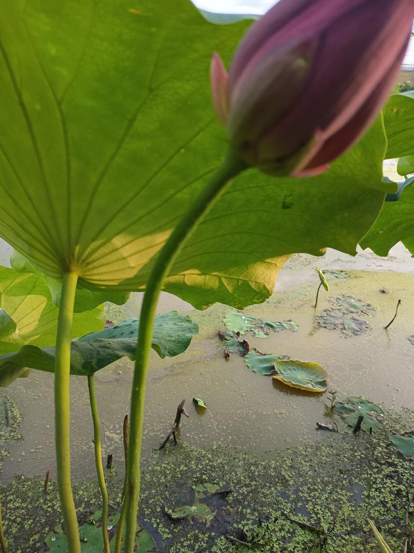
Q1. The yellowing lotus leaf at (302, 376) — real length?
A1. Maybe 0.6 feet.

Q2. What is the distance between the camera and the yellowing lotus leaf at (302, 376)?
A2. Close to 6.0 feet.

